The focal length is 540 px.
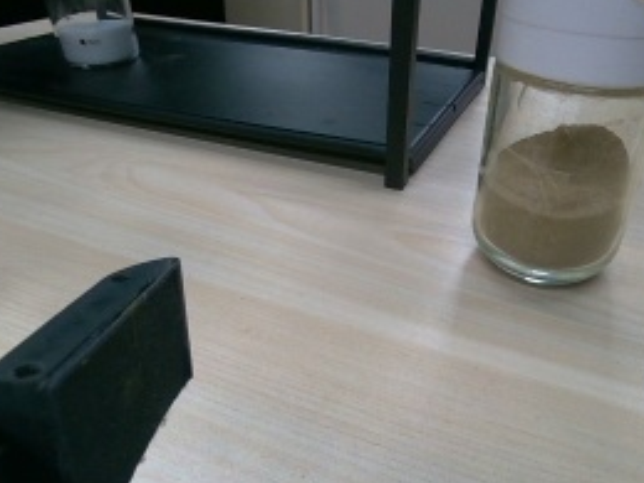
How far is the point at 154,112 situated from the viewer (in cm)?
33.7

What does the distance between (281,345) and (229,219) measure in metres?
0.090

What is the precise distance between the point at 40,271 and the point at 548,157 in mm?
200

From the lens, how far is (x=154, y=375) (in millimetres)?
83

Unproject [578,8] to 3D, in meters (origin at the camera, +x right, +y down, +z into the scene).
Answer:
(0.074, -0.068, 0.150)

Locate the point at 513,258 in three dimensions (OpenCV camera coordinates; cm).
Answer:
(7.4, 0.7, 20.3)

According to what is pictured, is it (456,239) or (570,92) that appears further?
(456,239)

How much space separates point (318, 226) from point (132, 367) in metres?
0.177

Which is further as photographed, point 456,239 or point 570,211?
point 456,239

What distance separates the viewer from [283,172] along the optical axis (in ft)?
0.979

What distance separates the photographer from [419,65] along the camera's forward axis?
1.414ft

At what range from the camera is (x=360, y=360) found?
0.178 m

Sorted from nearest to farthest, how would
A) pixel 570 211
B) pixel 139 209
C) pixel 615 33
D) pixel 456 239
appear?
1. pixel 615 33
2. pixel 570 211
3. pixel 456 239
4. pixel 139 209

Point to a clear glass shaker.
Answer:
(573, 134)

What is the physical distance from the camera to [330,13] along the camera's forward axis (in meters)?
1.751

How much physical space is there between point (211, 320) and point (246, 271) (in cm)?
3.2

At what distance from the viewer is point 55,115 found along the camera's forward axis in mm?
376

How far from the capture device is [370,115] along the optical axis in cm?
33.6
